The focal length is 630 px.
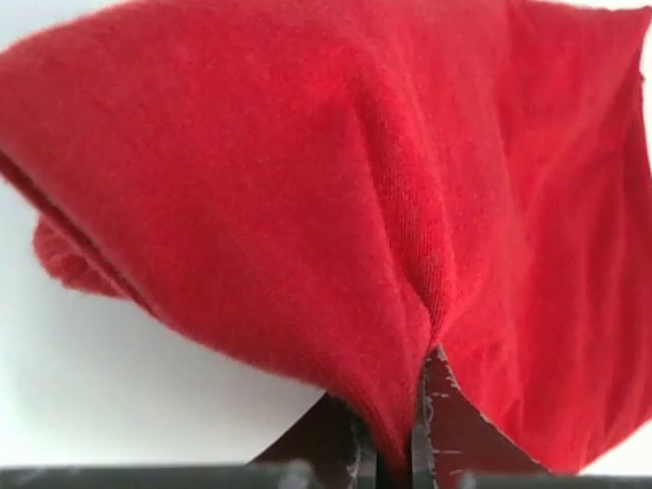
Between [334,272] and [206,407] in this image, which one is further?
[206,407]

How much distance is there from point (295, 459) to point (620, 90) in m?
0.277

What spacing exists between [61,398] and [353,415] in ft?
0.506

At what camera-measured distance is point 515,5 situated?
9.88 inches

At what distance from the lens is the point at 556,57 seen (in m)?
0.263

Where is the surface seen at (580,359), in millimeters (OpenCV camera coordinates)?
(117, 53, 276)

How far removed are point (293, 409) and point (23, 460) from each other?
3.62 inches

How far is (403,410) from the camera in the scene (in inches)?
3.75

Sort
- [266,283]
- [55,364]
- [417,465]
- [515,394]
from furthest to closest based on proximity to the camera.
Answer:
1. [515,394]
2. [55,364]
3. [266,283]
4. [417,465]

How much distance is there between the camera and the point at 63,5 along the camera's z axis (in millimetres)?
212

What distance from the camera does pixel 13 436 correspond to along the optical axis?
8.37 inches

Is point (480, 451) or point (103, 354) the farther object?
point (103, 354)

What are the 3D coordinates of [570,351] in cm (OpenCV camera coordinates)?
(11.1, 4.9, 27.3)

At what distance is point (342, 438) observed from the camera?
0.285 feet

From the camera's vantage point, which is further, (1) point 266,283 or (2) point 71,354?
(2) point 71,354

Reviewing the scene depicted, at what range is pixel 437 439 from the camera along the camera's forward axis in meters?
0.084

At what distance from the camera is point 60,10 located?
21.2 centimetres

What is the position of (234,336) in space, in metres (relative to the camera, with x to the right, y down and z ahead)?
(-0.015, 0.015, 0.104)

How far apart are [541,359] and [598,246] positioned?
64mm

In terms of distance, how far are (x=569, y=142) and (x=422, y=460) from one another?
0.231 metres

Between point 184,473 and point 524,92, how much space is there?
248 millimetres

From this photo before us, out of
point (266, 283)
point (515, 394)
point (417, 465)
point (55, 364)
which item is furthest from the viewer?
point (515, 394)

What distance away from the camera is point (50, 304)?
0.214 m
